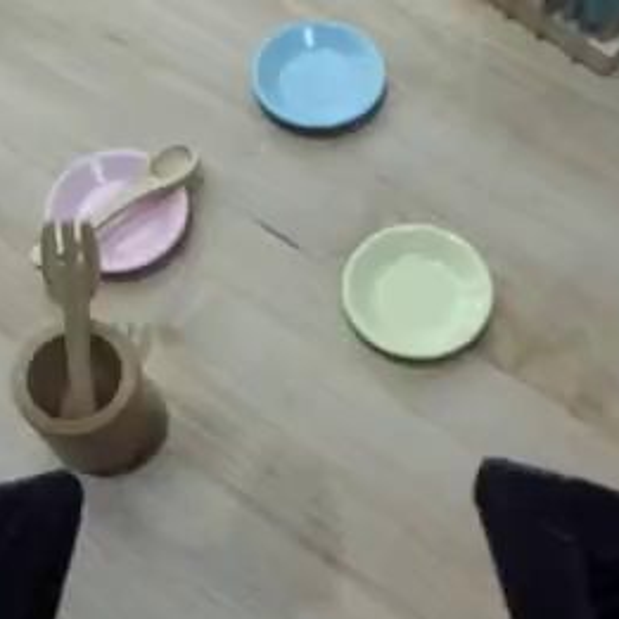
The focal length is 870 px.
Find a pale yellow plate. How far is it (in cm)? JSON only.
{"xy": [416, 292], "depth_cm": 46.4}
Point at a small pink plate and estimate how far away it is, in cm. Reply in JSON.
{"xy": [143, 238], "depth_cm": 47.8}
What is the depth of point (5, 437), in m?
0.444
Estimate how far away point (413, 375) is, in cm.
45.1
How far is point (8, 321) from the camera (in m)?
0.467
